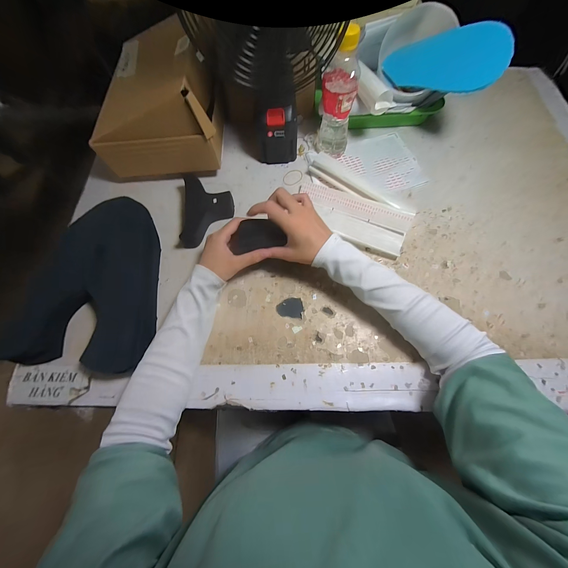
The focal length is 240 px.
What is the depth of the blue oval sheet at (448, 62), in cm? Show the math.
Opposite edges: (384, 76), (515, 40)
Physical span ~ 23.0 cm
Span in the image = sqrt((515 - 384)**2 + (76 - 40)**2) = 136 px
Distance from the camera = focal length * physical span / span in the image = 240 * 23.0 / 136 = 40.6 cm
